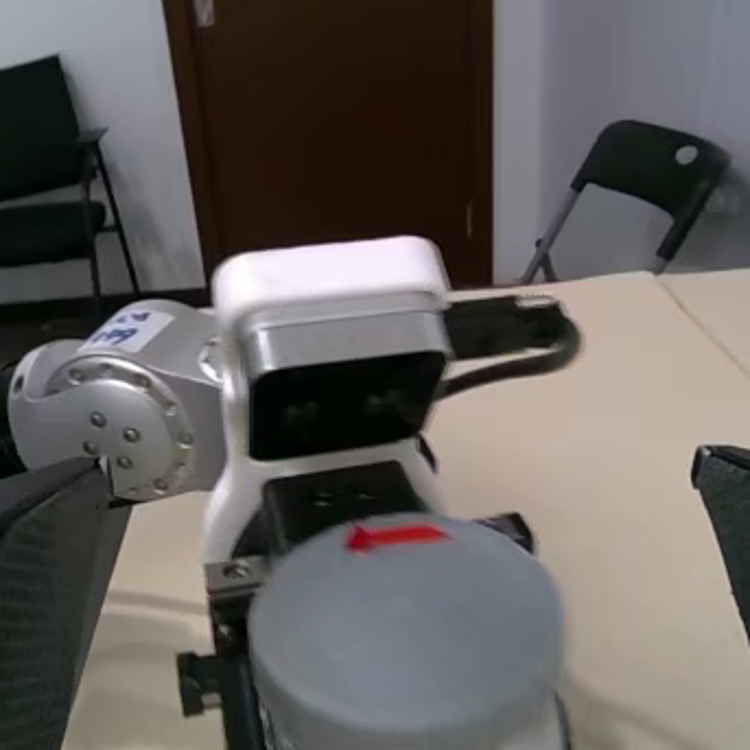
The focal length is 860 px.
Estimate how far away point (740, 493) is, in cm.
9.3
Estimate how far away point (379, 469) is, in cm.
20.4
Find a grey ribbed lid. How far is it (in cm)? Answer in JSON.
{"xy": [409, 654], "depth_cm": 11.7}
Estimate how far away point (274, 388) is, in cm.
17.1
